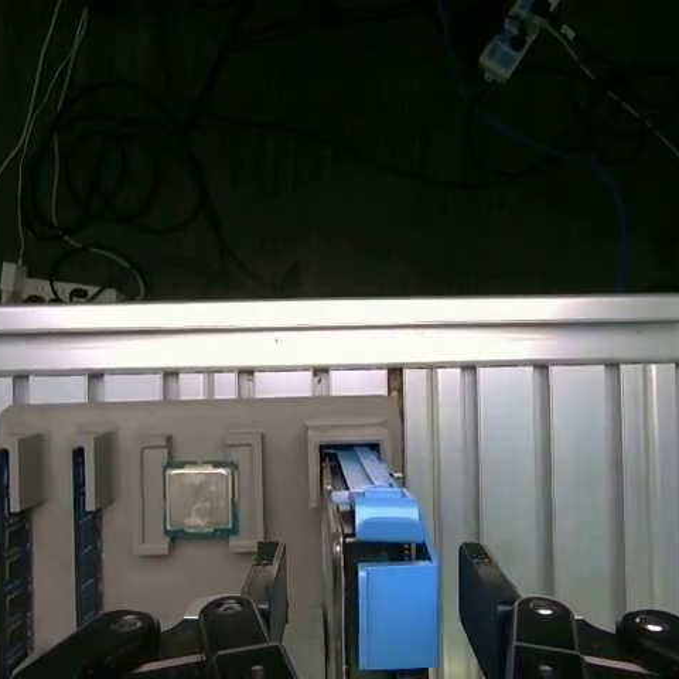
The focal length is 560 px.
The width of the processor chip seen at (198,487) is 0.034 m.
